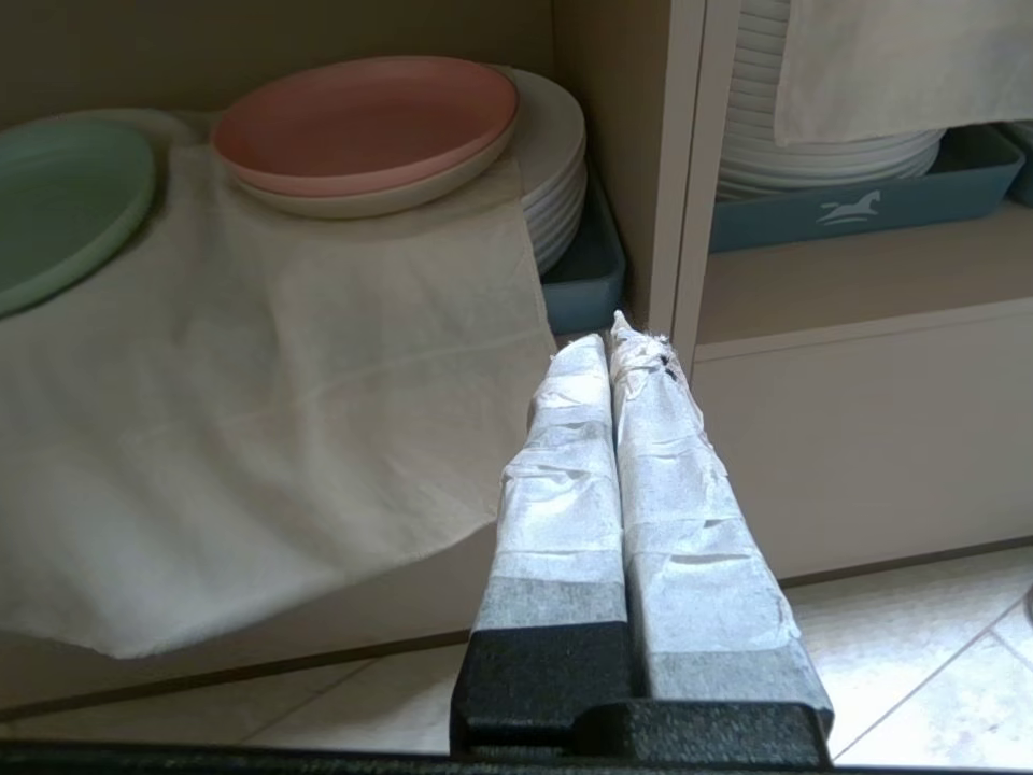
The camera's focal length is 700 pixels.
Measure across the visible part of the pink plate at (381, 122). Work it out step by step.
Actual span: about 17.8 cm
Endpoints: (217, 153), (517, 97)
Span in pixels = sqrt((517 - 217)^2 + (153 - 97)^2) = 305 px
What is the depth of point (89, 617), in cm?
45.7
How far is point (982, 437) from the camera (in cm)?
52.6
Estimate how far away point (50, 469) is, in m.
0.395
